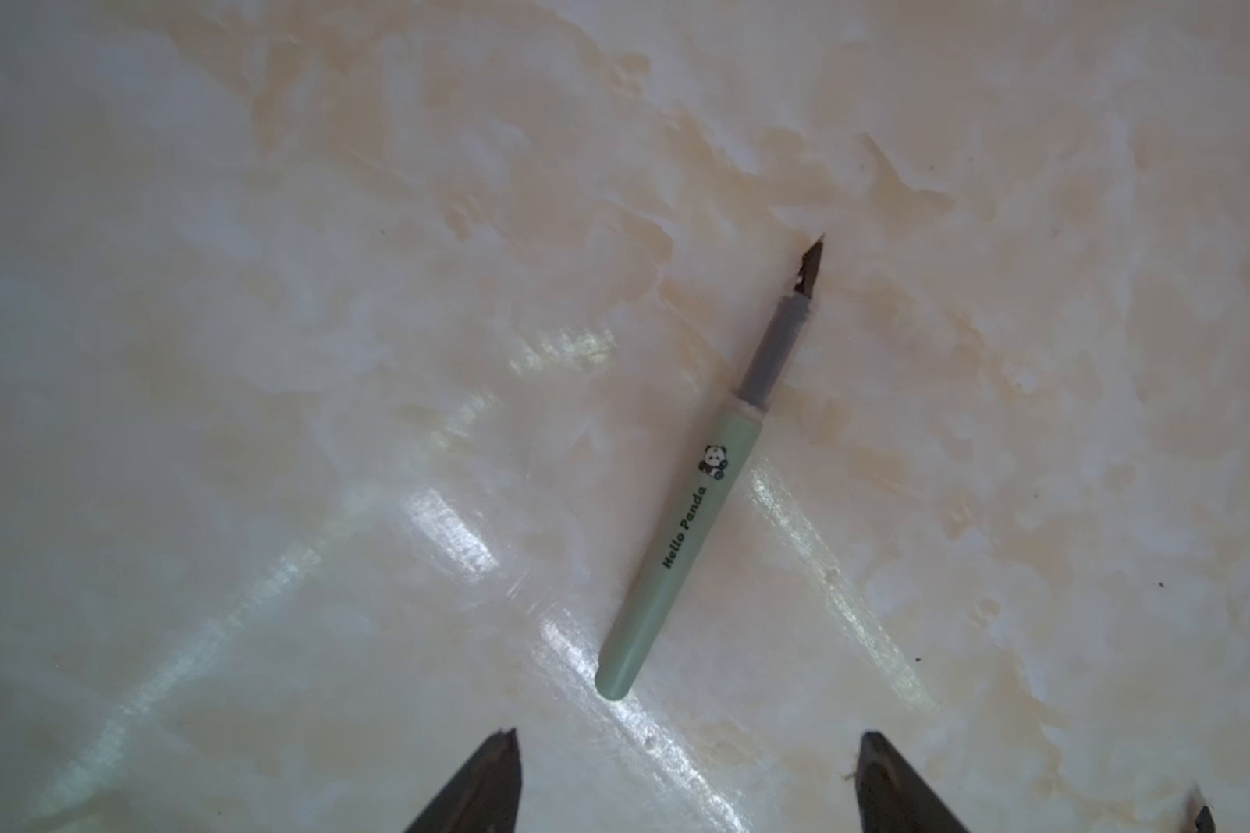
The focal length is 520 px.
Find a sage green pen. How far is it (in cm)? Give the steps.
Position in the image: (716, 462)
Opposite edges: (599, 691), (821, 255)
Size in pixels = √((821 − 599)² + (691 − 255)²) = 489 px
Physical size ≈ 12.6 cm
Distance = focal length × physical size ÷ size in pixels = 520 × 12.6 ÷ 489 = 13.4 cm
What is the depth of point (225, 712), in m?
0.143
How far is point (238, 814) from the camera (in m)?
0.148
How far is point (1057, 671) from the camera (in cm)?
16.1
